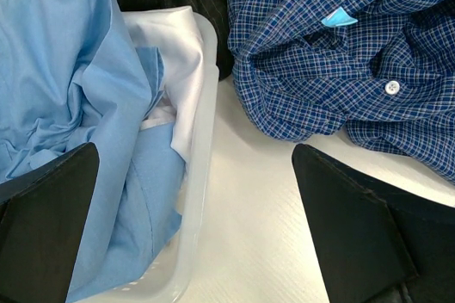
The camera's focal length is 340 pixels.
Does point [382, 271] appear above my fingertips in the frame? no
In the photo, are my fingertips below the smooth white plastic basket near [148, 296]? no
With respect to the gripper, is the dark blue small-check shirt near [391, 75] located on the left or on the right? right
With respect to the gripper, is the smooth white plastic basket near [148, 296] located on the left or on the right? left
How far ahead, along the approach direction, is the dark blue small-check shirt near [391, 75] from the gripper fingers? 14.3 cm
